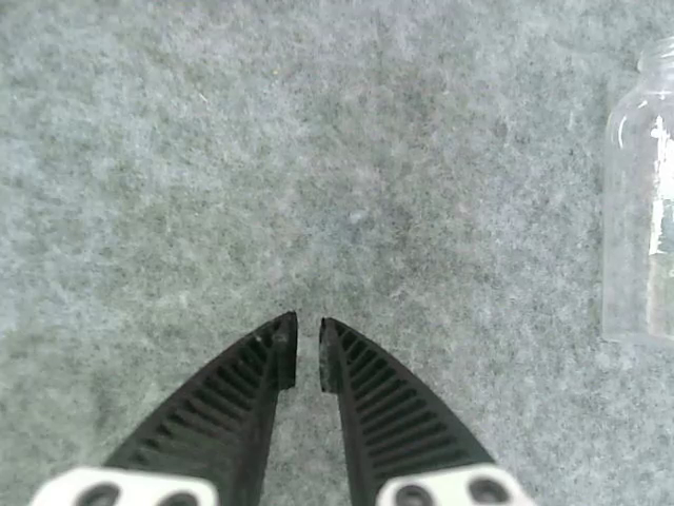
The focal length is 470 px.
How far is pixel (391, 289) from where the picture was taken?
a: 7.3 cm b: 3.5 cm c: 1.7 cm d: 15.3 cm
d
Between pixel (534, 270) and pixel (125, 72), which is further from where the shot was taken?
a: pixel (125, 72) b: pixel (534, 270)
b
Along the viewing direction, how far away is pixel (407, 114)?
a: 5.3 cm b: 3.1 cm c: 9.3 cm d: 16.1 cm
d
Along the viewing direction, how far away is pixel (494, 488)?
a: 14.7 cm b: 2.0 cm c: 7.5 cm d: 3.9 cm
c
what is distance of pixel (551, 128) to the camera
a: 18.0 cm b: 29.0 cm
a
